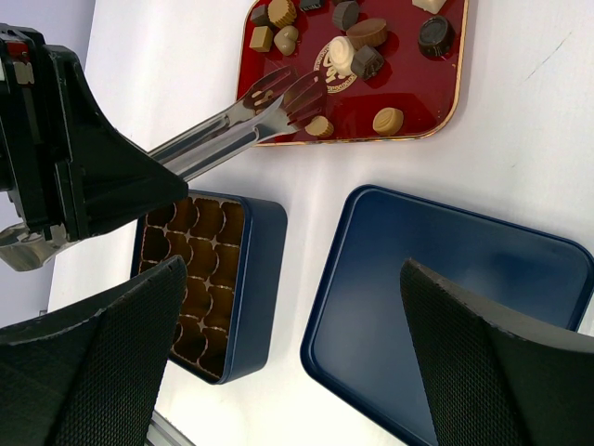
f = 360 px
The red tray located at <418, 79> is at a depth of 30.4 centimetres.
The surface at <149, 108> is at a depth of 54.6 centimetres.
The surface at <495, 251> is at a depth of 26.1 centimetres.
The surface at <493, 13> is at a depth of 27.4 centimetres.
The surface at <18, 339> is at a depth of 6.7 centimetres.
